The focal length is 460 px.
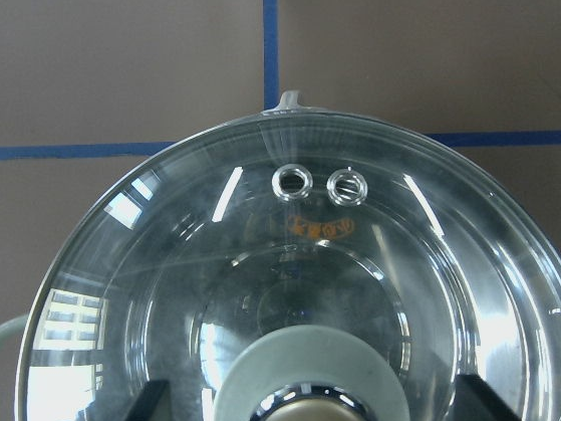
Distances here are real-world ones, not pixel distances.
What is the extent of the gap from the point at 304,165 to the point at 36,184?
0.22 m

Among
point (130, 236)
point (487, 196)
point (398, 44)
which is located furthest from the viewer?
point (398, 44)

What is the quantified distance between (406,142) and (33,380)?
0.614 feet

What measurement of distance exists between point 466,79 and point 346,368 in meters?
0.25

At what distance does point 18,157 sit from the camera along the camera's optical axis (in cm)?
33.6

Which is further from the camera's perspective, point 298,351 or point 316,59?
point 316,59

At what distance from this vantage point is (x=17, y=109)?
0.34 metres

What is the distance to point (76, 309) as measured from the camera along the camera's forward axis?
0.684 feet

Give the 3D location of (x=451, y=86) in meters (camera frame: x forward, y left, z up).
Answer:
(0.331, -0.122, 0.088)

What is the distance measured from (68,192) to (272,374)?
0.24m

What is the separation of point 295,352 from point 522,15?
30.7cm

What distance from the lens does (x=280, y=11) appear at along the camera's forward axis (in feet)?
1.10

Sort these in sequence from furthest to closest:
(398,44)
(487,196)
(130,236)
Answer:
(398,44)
(130,236)
(487,196)

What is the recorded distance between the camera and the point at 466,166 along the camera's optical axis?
7.61 inches

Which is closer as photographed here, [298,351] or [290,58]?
[298,351]

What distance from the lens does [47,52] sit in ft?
1.11

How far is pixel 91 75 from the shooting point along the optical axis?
337mm

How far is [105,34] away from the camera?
0.34 meters

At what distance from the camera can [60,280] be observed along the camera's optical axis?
7.88 inches

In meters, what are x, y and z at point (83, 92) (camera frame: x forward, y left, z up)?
(0.337, 0.143, 0.086)

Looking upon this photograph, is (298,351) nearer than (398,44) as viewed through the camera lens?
Yes

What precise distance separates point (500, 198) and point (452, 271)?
59 mm

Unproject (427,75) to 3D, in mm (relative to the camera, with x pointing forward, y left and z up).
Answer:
(332, -105, 96)
